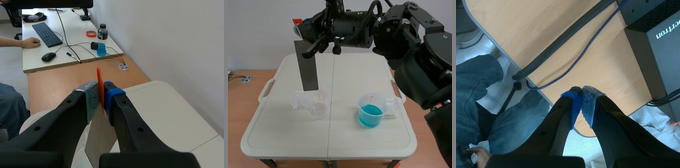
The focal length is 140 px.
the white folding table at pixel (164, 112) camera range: 46.6 cm
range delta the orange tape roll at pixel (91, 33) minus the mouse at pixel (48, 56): 29.8 cm
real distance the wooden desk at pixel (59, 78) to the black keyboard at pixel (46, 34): 52.1 cm
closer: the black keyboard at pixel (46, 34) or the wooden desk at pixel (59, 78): the wooden desk
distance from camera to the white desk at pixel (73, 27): 125.5 cm
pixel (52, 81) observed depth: 79.6 cm
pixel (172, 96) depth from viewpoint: 52.0 cm
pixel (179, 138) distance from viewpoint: 40.5 cm
